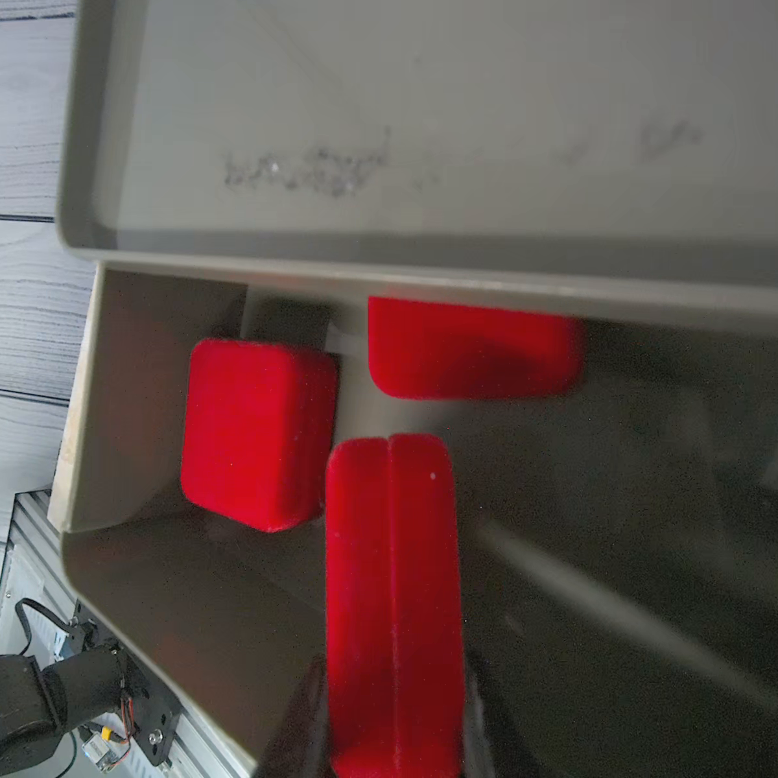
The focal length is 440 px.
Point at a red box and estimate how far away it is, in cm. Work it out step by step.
Pixel: (392, 573)
Edges: (327, 608), (460, 604)
Apparent span = sqrt((460 - 327)**2 + (608 - 604)**2) = 133 px
Real span ~ 2.2 cm
Distance from the camera = focal length * real span / apparent span = 440 * 2.2 / 133 = 7.3 cm
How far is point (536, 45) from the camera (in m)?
0.065
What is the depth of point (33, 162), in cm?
49.3
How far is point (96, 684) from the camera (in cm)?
43.3
